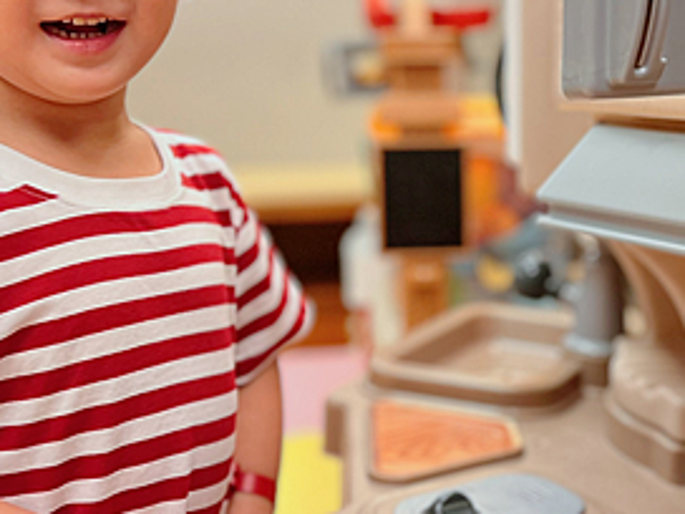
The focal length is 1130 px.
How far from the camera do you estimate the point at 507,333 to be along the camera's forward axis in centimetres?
122

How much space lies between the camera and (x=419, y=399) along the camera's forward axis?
1.03 m

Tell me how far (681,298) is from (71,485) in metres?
0.46

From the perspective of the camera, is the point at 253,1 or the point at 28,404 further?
the point at 253,1

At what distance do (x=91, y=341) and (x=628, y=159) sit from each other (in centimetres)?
33

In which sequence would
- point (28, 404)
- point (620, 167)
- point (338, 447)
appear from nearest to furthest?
1. point (28, 404)
2. point (620, 167)
3. point (338, 447)

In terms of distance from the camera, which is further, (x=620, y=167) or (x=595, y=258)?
(x=595, y=258)

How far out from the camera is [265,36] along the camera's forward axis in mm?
3014

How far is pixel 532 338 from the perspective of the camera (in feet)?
3.92

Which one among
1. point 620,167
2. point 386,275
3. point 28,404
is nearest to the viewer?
point 28,404

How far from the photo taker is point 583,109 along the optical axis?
823 mm

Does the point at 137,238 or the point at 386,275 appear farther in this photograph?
the point at 386,275

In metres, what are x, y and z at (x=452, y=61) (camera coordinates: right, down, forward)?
(0.13, -0.24, 1.36)

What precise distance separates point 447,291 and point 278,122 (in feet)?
5.58

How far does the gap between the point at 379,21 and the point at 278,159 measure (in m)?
1.69

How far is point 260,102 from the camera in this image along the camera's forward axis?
3025 millimetres

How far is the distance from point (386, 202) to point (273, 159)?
1784mm

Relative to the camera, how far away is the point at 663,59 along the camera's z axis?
0.49 meters

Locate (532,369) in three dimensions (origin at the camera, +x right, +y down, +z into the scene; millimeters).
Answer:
(190, 112, 1121)

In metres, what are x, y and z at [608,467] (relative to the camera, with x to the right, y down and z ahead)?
(0.20, 0.16, 0.86)

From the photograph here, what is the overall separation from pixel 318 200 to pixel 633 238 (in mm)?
2104

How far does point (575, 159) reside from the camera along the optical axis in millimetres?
712

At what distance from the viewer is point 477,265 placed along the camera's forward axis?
1806 mm
